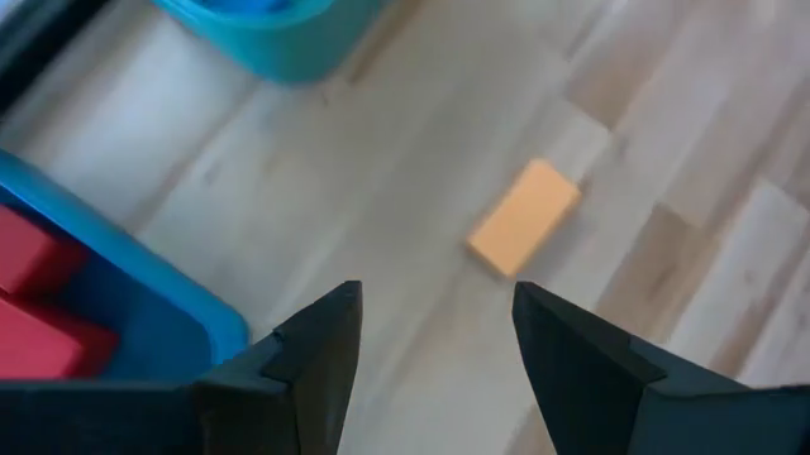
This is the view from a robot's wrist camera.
If I widen the canvas only on the side opposite where the orange block at 541,197 lies relative to the gripper, do I extend the right or left edge? -> left
If someone wants to set a spoon beside the red block at 43,257 on the same side as the gripper, which side, right or left, in the camera's view should they use? -> right
Shifting the orange block at 541,197 which way, right or left in the camera view, would widen the horizontal gap between it and the red block at 43,257? -> right
